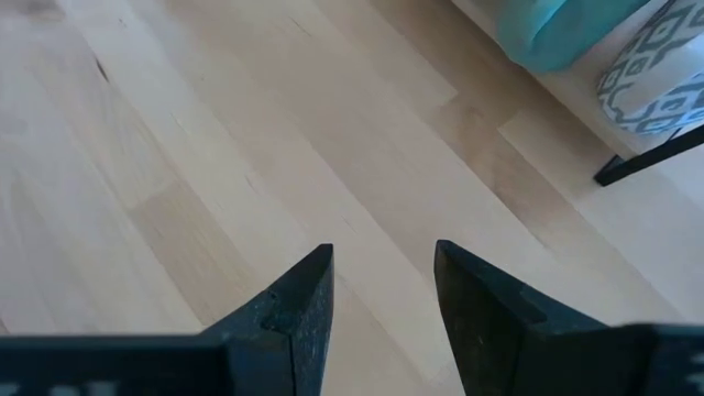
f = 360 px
Question: how far the patterned mug from gripper fingers
1) 466 millimetres
2) 110 millimetres
3) 226 millimetres
Answer: 3)

